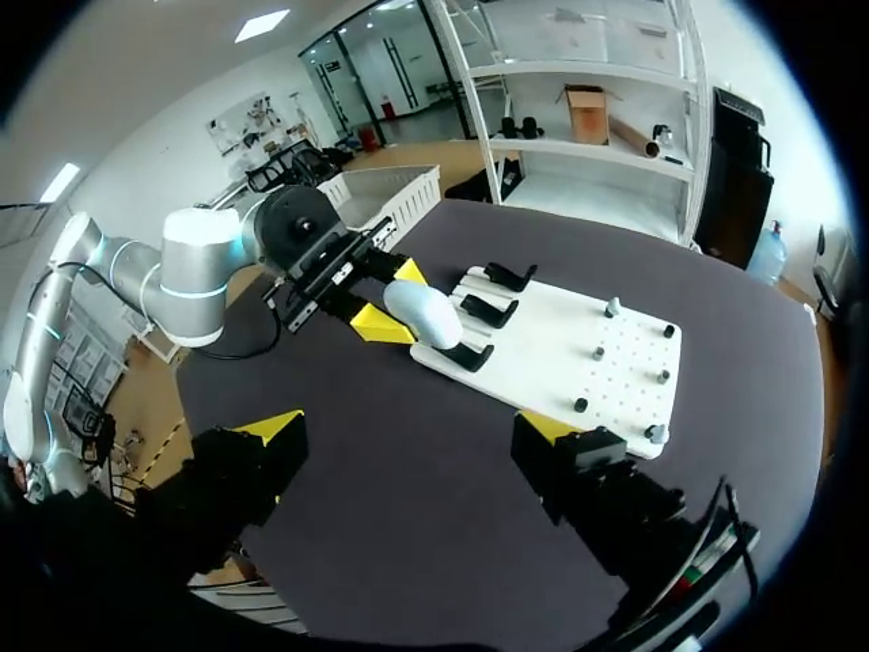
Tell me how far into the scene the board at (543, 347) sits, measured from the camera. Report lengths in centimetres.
28.4 cm
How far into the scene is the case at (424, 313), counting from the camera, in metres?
0.166 m
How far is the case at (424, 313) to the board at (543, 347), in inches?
7.0 in
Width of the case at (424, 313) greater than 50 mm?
no
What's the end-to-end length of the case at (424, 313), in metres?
0.056 m
